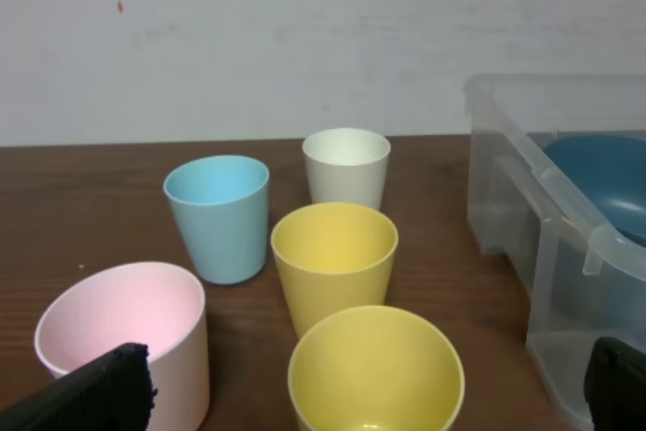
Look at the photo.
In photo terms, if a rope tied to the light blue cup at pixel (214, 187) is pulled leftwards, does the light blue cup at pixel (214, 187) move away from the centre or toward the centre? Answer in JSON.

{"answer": "away from the centre"}

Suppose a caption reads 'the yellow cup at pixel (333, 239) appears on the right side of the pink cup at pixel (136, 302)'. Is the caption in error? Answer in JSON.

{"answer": "no"}

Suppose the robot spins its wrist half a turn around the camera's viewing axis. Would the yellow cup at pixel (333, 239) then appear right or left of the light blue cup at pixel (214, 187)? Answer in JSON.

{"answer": "left"}

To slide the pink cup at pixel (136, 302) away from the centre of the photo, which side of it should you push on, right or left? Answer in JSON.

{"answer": "right"}

